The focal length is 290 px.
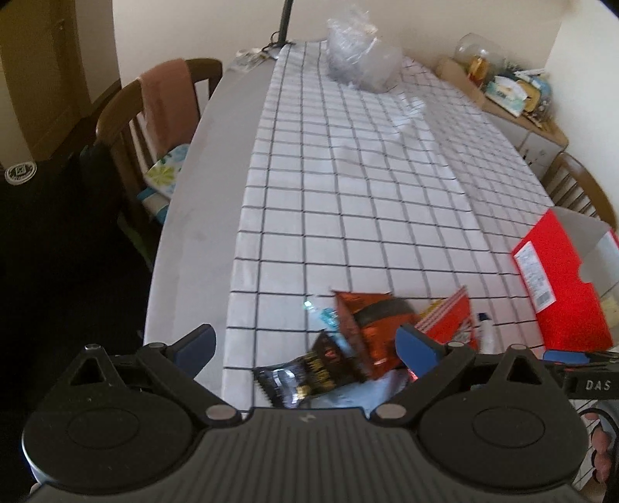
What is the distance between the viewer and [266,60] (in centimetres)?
68.3

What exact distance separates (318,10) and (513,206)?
2.832ft

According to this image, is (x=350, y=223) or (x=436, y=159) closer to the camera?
(x=350, y=223)

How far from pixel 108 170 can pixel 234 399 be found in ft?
1.70

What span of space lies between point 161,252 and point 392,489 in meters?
0.31

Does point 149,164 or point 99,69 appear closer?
point 149,164

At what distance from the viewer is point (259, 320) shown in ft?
0.86

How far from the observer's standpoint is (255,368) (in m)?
0.23

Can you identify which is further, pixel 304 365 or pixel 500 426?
pixel 304 365

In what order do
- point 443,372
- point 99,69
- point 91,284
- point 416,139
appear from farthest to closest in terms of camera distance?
point 99,69
point 416,139
point 91,284
point 443,372

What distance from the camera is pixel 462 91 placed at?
78.4 cm

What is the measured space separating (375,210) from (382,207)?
1.3 centimetres

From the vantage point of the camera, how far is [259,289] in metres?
0.28

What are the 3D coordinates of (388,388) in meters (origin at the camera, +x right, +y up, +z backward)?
(0.068, -0.108, -0.216)

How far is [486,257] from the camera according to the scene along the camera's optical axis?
35.6 centimetres

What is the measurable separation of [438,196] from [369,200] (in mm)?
127

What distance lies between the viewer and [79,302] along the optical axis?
390 millimetres

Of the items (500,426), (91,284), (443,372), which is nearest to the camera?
(500,426)

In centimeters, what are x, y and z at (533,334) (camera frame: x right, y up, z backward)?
(30.7, -10.2, -29.3)

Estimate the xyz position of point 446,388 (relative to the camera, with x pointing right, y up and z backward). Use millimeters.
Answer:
(39, -36, -68)

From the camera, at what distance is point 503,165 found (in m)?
0.54

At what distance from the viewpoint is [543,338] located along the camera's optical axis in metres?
0.29

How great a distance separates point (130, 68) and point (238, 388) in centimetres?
116.2
